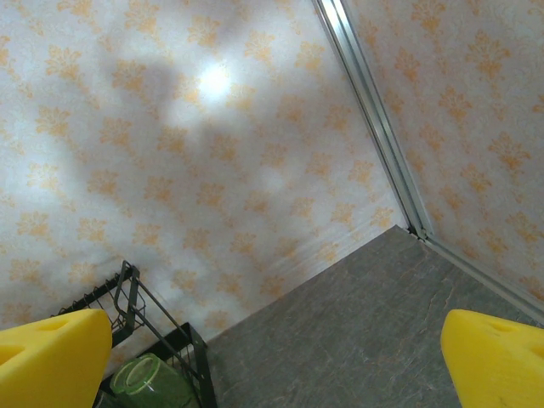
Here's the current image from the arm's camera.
(1) Camera distance of point x=200, y=243?
Solution: roughly 26.0 in
(2) Find the distance between point x=491, y=121 and the camera.
Solution: roughly 15.7 in
(3) I need to know if point x=28, y=194 is closer than 9 in to the camera. Reply YES or NO.
Solution: NO
